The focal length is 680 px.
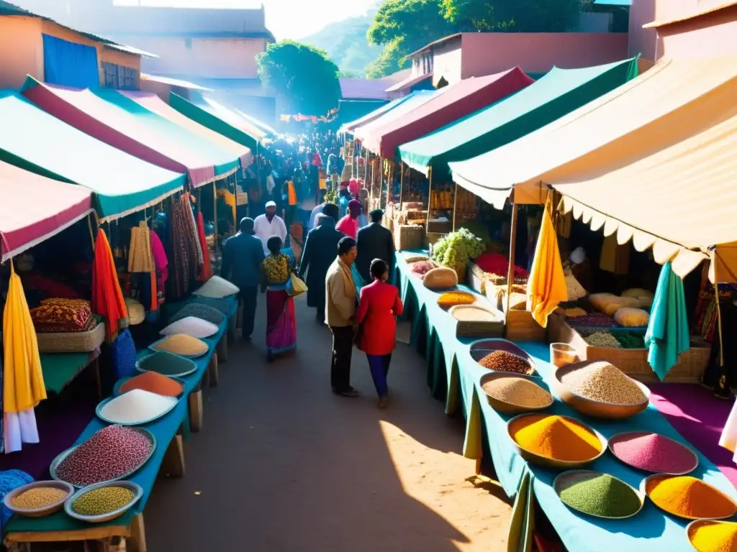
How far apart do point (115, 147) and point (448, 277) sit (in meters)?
4.34

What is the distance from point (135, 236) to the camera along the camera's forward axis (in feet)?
22.1

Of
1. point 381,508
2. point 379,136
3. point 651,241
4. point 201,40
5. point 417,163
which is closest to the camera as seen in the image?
point 651,241

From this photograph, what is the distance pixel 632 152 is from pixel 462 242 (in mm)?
2931

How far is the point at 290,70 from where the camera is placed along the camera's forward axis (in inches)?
1554

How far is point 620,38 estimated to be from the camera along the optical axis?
18.5 meters

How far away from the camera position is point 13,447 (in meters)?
4.27

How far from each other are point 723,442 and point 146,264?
208 inches

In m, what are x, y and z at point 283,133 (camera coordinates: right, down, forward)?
(-5.11, -8.63, 41.16)

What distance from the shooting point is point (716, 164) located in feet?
14.5

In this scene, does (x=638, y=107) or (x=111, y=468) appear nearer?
(x=111, y=468)

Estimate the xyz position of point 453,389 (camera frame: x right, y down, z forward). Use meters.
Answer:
(0.77, 1.04, 6.22)

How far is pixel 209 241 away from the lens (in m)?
10.7

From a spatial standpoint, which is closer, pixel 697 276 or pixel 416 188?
pixel 697 276

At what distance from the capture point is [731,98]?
5504mm

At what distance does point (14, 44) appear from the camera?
8930 mm

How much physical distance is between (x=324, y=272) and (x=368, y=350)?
2.64 m

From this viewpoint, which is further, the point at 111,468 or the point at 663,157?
the point at 663,157

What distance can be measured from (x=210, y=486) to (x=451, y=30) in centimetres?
4135

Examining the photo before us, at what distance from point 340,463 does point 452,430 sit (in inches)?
47.4

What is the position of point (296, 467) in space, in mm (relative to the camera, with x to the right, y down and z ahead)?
(-584, 1563, 5551)

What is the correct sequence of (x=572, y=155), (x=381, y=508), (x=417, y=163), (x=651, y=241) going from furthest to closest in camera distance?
1. (x=417, y=163)
2. (x=572, y=155)
3. (x=381, y=508)
4. (x=651, y=241)

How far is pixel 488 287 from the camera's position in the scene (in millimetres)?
7316
